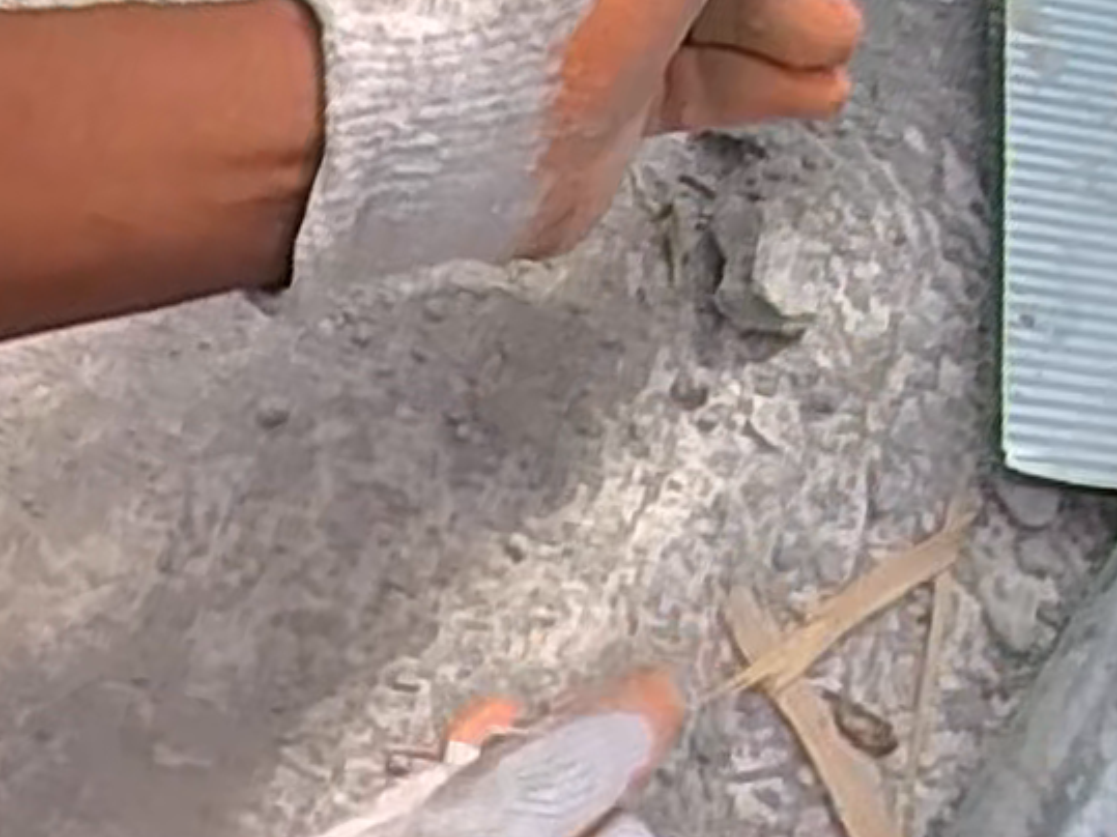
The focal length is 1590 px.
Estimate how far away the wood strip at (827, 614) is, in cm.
44.8
